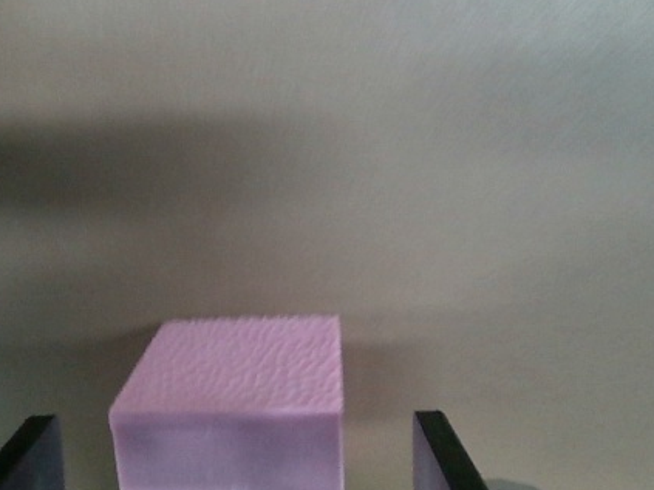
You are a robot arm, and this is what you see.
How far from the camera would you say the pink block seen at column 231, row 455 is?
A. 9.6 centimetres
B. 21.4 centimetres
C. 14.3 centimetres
C
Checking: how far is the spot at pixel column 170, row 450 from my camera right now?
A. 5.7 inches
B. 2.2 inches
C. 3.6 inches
A
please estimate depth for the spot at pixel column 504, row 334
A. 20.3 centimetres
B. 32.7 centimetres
A
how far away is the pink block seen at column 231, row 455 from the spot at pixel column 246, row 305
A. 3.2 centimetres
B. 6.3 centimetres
B
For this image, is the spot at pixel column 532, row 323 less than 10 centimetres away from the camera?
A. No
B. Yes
A
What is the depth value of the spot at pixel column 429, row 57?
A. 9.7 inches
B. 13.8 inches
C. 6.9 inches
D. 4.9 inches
C
